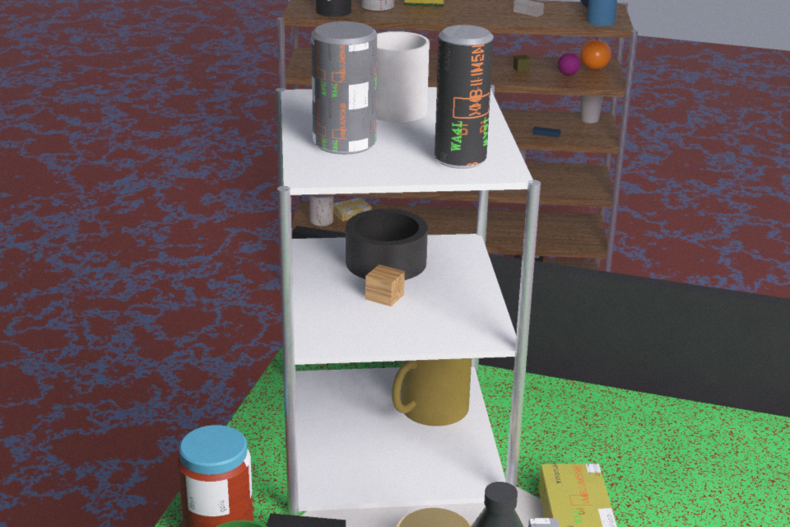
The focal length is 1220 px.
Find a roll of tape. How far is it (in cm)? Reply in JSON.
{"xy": [386, 252], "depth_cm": 139.3}
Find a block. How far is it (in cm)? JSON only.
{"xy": [384, 285], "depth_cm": 135.4}
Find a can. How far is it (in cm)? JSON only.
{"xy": [344, 87], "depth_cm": 120.9}
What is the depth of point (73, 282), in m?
3.378
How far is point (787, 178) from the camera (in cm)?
408.7
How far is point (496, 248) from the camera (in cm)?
323.8
